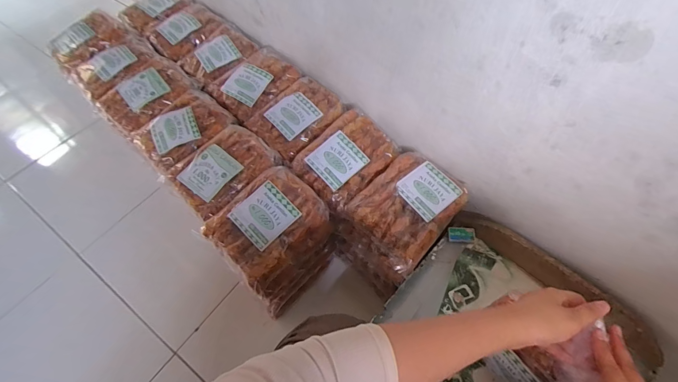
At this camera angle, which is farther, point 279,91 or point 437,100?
point 279,91

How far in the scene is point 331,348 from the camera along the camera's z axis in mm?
311

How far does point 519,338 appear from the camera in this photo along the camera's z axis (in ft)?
1.140

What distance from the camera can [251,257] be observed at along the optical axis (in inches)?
23.42

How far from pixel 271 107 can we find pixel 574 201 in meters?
0.625

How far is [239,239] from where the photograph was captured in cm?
61.0

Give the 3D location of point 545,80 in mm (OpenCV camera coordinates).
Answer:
(270, -143, 438)

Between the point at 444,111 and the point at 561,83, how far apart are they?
198mm

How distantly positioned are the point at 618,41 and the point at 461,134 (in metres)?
0.264

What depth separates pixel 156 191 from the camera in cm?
98.6

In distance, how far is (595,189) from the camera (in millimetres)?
487

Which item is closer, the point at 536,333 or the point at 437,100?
the point at 536,333

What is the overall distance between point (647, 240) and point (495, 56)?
1.108 feet

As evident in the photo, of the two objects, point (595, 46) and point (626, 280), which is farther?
point (626, 280)

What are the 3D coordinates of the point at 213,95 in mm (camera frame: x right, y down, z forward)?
(-305, -231, 814)

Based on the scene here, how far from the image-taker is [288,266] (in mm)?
645

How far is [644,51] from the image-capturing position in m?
0.350

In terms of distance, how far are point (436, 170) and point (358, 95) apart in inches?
10.04

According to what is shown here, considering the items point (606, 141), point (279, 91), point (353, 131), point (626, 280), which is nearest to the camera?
point (606, 141)

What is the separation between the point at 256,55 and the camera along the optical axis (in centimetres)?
88.8

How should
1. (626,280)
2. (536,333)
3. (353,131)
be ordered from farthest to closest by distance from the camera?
(353,131) → (626,280) → (536,333)

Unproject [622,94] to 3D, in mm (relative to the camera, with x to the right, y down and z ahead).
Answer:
(326, -111, 387)

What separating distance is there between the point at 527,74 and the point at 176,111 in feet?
2.322
